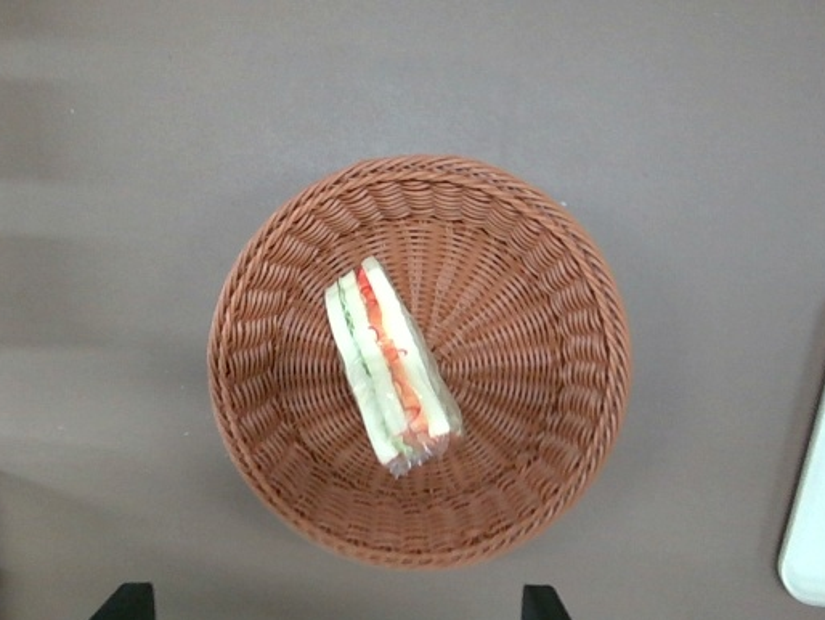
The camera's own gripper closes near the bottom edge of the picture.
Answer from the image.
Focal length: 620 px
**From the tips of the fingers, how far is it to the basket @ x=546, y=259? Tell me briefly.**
Straight-line range from the fingertips to the basket: 33.0 centimeters.

